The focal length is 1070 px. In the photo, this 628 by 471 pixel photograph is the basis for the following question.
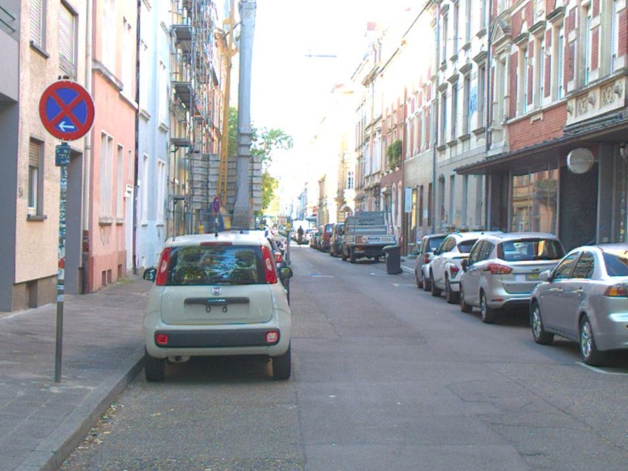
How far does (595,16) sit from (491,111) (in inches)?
493

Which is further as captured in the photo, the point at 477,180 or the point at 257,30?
the point at 257,30

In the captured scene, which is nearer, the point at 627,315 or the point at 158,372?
the point at 158,372

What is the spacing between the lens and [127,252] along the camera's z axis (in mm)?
29704

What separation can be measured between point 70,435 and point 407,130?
54928 mm

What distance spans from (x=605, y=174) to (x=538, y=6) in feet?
31.1

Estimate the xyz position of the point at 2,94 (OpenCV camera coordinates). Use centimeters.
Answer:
(-467, -201, 1583)

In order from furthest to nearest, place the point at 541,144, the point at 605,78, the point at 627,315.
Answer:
the point at 541,144 > the point at 605,78 > the point at 627,315

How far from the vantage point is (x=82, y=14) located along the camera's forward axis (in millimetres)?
22583

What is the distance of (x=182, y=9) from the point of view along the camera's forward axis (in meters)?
48.5

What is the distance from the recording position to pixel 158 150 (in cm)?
3683

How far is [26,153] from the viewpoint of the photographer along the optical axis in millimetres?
17376

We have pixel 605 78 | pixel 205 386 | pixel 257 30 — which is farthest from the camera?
pixel 257 30

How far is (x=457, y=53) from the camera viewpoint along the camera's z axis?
150 feet

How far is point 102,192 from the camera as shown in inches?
982

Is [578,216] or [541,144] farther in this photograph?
[541,144]

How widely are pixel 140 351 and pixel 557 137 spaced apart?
1512 centimetres

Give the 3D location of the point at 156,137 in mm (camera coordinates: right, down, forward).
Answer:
(-5417, -3206, 36609)

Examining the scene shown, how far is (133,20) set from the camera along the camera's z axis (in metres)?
30.6

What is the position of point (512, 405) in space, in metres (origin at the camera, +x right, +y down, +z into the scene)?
(1.84, 1.51, 10.03)

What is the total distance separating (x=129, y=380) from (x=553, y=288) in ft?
24.1

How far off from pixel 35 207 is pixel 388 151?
49.9 m

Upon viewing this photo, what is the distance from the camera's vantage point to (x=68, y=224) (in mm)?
22965
